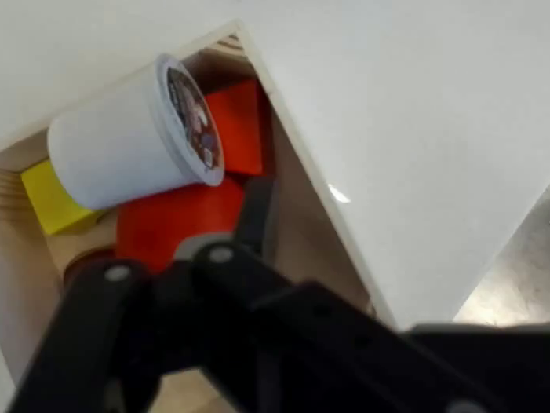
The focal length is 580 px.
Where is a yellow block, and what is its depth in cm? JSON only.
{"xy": [60, 213], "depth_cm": 23.6}
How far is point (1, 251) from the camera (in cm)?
22.7
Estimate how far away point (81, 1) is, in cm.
28.7
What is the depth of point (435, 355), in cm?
8.4
